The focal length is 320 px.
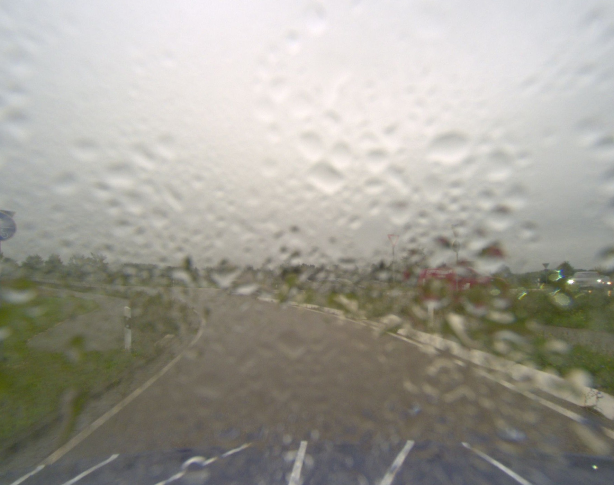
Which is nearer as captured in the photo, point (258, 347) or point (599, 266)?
point (258, 347)

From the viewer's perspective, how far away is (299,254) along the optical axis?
144 ft

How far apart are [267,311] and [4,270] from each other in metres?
72.5

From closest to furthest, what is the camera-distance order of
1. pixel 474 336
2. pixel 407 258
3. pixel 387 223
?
1. pixel 474 336
2. pixel 387 223
3. pixel 407 258

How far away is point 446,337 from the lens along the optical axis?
714cm

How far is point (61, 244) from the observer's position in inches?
272

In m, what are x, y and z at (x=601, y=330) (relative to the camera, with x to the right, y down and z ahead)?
(7.08, 2.12, 7.39)

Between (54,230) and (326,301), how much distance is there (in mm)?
13542

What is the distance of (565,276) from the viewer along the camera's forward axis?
210ft

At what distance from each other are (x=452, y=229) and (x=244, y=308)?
11960mm

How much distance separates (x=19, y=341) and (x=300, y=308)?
11379 mm

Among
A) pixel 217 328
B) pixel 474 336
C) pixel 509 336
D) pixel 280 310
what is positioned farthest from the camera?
pixel 280 310

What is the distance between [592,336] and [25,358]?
13.0 metres

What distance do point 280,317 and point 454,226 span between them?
9.51 metres

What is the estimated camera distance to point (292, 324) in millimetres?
11297

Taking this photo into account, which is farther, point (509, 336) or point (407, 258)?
point (407, 258)

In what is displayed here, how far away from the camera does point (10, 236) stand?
6.54 metres

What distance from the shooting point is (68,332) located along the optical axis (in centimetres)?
1008

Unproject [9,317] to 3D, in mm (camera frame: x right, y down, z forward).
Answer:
(-12458, 3149, 12803)

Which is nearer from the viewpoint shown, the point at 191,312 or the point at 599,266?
the point at 191,312

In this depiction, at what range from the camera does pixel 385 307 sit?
43.8ft

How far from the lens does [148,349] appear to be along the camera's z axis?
667 cm

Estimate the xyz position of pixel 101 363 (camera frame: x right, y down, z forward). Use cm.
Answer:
(-428, 252, 626)
